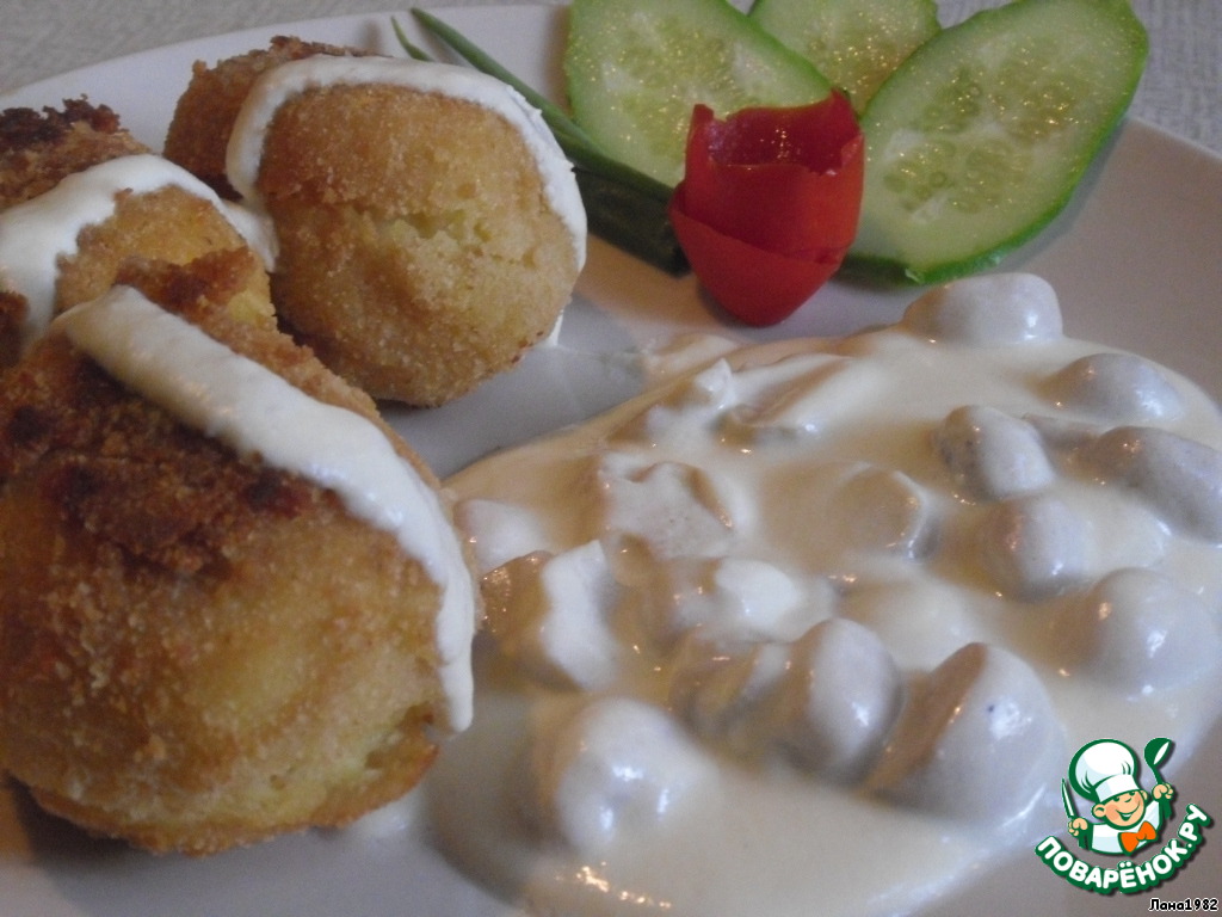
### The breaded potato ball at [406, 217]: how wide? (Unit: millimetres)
Approx. 46 mm.

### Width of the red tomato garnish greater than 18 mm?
Yes.

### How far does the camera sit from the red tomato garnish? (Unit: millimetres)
Approx. 289 mm.

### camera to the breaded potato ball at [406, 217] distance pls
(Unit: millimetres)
Approx. 258 mm.

